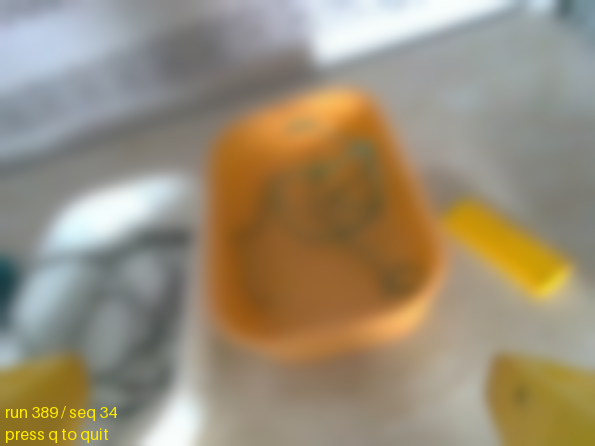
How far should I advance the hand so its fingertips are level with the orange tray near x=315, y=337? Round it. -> approximately 12 cm
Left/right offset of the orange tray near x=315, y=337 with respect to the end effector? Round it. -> 2 cm right
